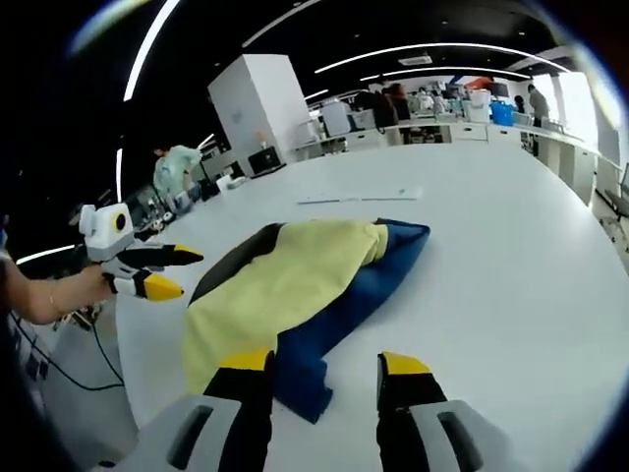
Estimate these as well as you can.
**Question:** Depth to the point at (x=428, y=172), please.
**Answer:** Looks like 44.1 centimeters.

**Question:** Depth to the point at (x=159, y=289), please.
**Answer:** Looks like 14.8 centimeters.

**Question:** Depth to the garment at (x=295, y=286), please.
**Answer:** Looks like 19.9 centimeters.

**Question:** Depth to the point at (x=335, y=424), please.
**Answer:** Looks like 11.3 centimeters.

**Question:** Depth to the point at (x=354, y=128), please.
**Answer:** Looks like 211.5 centimeters.

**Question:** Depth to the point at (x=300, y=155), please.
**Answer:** Looks like 283.3 centimeters.

